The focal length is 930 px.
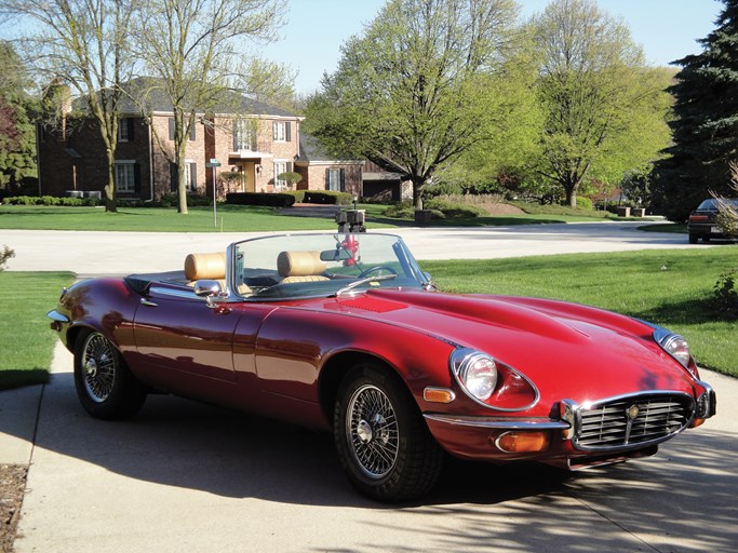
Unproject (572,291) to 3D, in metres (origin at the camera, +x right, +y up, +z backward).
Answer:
(3.17, -0.23, -14.60)

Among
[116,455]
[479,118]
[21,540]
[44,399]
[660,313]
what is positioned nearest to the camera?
[21,540]

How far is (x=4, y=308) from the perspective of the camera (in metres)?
12.5

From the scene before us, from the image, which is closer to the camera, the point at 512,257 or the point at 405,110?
the point at 512,257

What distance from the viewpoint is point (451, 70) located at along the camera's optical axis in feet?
156

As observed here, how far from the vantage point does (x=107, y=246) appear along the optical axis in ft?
88.3

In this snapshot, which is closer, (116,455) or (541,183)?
(116,455)

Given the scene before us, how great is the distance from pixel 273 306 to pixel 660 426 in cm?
229

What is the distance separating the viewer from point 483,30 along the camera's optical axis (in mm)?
48375

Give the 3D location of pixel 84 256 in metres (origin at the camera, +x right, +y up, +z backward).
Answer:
(-7.12, 0.50, -23.44)

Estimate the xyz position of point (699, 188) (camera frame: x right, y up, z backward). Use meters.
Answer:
(13.95, 3.71, -39.44)

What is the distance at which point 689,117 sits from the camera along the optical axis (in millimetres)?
39781

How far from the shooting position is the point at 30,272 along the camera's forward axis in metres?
18.9

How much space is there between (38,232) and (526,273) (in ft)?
76.8

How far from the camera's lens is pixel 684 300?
41.9ft

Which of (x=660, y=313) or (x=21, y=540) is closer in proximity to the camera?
(x=21, y=540)

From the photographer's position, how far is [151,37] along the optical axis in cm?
4381

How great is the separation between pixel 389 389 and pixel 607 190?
74.9 m

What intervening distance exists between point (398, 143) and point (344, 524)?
45559mm

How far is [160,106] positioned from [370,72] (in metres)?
20.6

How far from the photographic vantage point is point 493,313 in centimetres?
519

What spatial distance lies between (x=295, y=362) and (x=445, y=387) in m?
1.05

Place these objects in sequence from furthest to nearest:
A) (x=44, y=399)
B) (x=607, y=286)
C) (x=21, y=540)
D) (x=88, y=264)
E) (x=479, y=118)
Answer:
(x=479, y=118)
(x=88, y=264)
(x=607, y=286)
(x=44, y=399)
(x=21, y=540)
